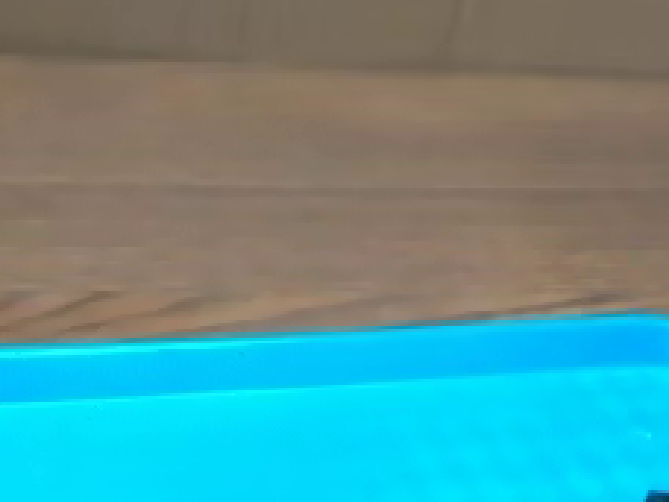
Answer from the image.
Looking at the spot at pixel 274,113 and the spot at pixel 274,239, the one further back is the spot at pixel 274,113.
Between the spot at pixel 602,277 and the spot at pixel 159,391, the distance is 0.234 meters.
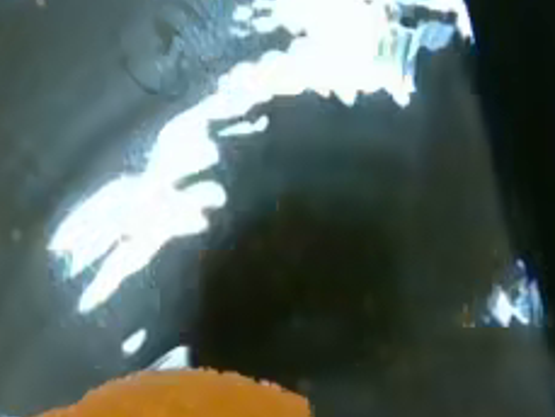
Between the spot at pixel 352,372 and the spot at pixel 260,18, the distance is 0.080 meters.
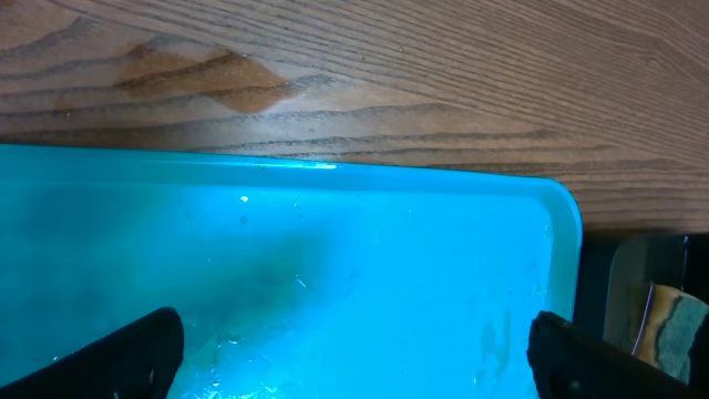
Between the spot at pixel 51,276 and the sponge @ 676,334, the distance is 0.466 meters.
